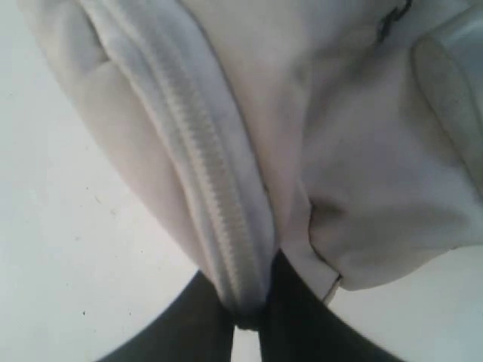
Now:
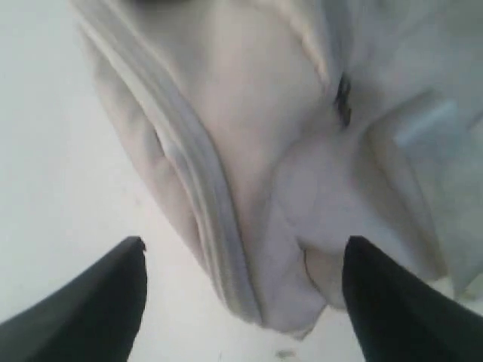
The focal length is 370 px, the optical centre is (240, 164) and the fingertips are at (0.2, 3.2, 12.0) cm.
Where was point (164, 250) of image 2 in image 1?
[142, 252]
